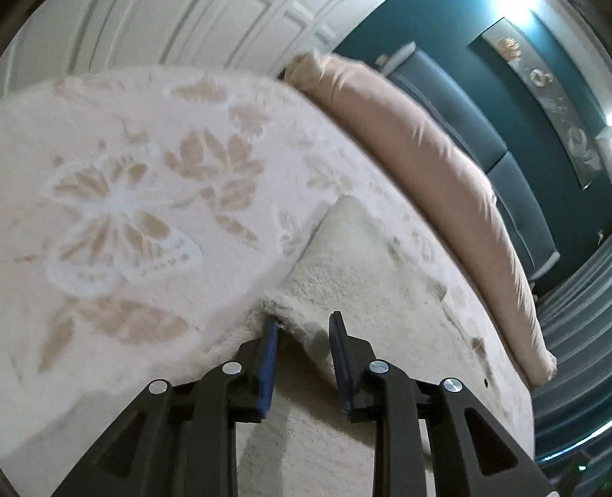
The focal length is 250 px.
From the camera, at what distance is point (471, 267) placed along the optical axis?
587 millimetres

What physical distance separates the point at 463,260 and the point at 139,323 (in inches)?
28.70

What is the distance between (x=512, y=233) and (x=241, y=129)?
175.1cm

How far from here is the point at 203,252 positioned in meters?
0.13

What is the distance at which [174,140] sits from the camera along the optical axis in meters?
0.16

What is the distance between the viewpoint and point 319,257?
18.0cm

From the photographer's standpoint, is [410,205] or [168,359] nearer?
[168,359]

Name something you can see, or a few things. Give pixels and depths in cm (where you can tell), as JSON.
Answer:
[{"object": "bedspread", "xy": [125, 216], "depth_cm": 10.8}, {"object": "long pink bolster", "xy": [443, 160], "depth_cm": 51.9}, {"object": "cream fuzzy knit garment", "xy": [355, 264], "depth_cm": 20.0}, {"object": "teal padded headboard", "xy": [515, 184]}]

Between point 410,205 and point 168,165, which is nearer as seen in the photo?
point 168,165

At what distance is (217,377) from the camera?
68 millimetres

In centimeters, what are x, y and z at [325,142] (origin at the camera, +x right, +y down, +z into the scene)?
(3.2, -17.9, 38.7)

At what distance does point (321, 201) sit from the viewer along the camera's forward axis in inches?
10.17

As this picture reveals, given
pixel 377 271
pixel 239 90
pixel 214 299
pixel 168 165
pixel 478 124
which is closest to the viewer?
pixel 214 299

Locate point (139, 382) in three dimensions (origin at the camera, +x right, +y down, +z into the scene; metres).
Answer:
(-0.070, 0.055, 0.073)

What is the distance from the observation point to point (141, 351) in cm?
8.2

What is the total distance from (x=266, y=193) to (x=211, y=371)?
6.29 inches

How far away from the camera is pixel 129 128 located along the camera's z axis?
136 mm

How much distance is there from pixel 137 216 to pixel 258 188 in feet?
0.35
